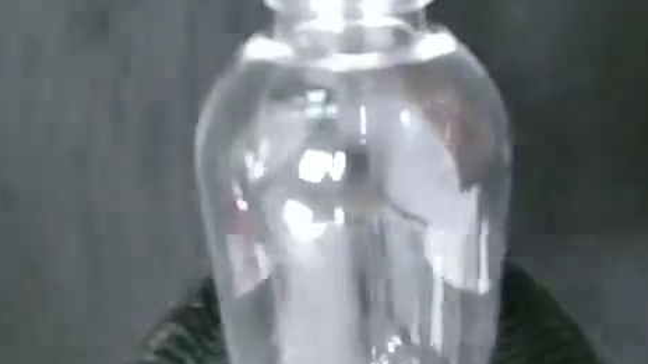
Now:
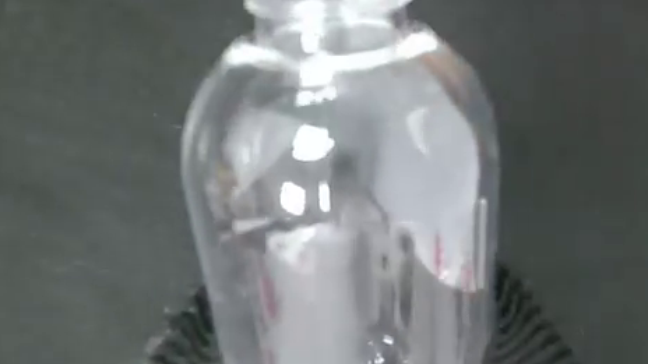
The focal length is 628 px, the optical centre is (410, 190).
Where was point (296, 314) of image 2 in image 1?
moved
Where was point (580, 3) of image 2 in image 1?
out of view
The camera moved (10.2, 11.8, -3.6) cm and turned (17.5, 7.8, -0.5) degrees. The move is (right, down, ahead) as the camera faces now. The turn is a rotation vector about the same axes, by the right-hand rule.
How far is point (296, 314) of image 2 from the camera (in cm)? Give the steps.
Same point in image 1: it moved, so can't triangulate
Estimated depth: about 9.6 cm
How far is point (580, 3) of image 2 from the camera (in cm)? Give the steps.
Same point in image 1: out of view, so can't triangulate
Estimated depth: about 17.1 cm
